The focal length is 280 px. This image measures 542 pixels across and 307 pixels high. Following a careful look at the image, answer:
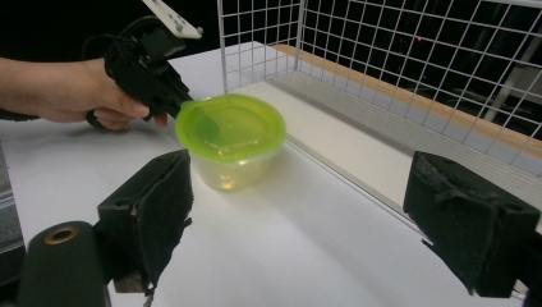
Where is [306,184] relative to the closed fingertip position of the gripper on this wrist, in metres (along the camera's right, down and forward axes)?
(0.030, 0.024, 0.184)

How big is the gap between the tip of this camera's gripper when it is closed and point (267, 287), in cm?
13.4

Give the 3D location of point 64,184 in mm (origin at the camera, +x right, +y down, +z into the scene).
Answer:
(-211, 31, 282)

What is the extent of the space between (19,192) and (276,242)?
0.847 feet

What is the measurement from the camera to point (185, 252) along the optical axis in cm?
22.9

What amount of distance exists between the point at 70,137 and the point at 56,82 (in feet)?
0.302

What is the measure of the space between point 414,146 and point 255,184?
0.199 metres

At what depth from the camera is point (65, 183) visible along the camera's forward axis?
284 millimetres

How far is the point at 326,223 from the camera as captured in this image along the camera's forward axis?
0.847 feet

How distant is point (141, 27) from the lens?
0.876 feet

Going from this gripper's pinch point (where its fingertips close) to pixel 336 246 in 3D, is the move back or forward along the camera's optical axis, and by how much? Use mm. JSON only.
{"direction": "forward", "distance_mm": 127}

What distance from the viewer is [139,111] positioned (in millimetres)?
289

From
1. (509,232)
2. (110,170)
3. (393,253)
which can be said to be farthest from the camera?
(110,170)

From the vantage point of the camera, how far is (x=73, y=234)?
62 millimetres

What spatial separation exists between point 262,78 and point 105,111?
251 millimetres

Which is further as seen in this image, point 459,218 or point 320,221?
point 320,221

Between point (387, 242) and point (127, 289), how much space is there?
227mm

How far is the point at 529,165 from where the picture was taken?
0.316 meters

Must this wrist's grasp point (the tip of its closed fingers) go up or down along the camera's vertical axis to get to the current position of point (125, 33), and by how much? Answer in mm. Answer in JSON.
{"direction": "up", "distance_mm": 126}

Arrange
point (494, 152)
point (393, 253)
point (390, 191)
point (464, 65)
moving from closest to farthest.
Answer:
point (393, 253) < point (390, 191) < point (494, 152) < point (464, 65)

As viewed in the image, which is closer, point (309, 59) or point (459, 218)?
point (459, 218)

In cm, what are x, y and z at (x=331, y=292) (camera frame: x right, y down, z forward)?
(4.7, 10.4, 20.8)

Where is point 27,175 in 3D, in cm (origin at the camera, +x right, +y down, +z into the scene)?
(-25.5, 2.3, 29.0)

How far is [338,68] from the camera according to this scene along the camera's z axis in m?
0.578

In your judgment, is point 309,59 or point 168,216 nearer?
point 168,216

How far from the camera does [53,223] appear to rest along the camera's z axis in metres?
0.246

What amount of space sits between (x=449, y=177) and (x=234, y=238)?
0.195m
